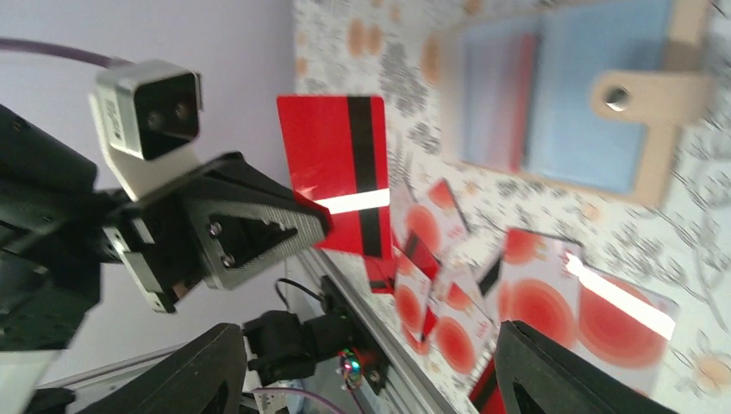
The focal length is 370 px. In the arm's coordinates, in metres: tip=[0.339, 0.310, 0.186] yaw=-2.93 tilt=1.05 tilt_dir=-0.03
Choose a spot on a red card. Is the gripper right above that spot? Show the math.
Red card: pixel (334, 125)
Going straight down, the gripper lands at: (690, 235)
Error right in the image: about -0.081 m
Error up in the image: about 0.054 m
Image right, in the arm's axes = (cos(yaw), sin(yaw)) = (cos(-2.93), sin(-2.93)) = (-0.978, -0.210)
Image up, in the arm's axes = (-sin(yaw), cos(yaw)) = (0.210, -0.978)
Move = error right * image right + error up * image up = -0.081 * (-0.978, -0.210) + 0.054 * (0.210, -0.978) = (0.091, -0.036) m
Target = tip + move = (0.339, 0.310) + (0.091, -0.036) = (0.430, 0.274) m
Length of the move = sqrt(0.091^2 + (-0.036)^2) = 0.098 m
Lined up (within 0.02 m)? 0.098 >= 0.02, so no
